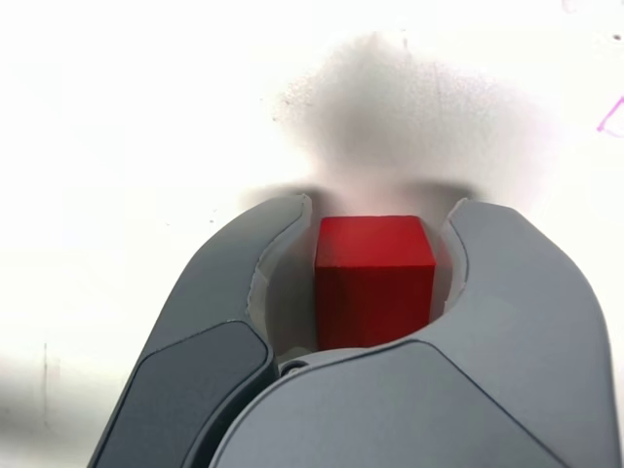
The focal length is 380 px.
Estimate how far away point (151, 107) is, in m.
0.14
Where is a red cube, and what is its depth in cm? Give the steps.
Location: (375, 262)
Opposite edges: (315, 283), (432, 283)
Apparent span = 432 - 315 = 117 px
Actual span ≈ 3.7 cm
Distance from the camera = focal length · actual span / apparent span = 380 · 3.7 / 117 = 12.0 cm
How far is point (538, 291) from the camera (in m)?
0.07
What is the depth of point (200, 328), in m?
0.08
